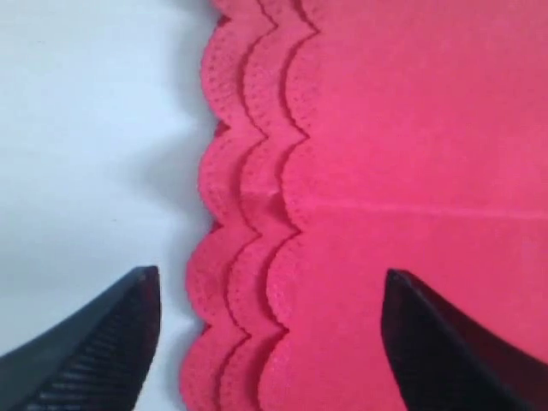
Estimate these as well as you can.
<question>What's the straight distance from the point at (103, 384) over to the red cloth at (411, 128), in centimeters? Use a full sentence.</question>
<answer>In the real scene, the point at (103, 384) and the red cloth at (411, 128) are separated by 13.4 centimeters, point to point.</answer>
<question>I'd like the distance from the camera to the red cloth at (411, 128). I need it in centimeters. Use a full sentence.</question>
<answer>The red cloth at (411, 128) has a depth from the camera of 16.5 centimeters.</answer>
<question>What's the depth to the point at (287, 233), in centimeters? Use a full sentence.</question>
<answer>The point at (287, 233) is at a depth of 15.3 centimeters.</answer>
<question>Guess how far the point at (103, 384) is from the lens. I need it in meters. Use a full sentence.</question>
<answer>The camera is separated from the point at (103, 384) by 0.082 meters.</answer>
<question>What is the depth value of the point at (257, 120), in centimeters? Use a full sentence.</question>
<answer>The distance from the camera to the point at (257, 120) is 15.0 centimeters.</answer>
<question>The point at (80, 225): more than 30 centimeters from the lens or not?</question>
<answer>nope</answer>
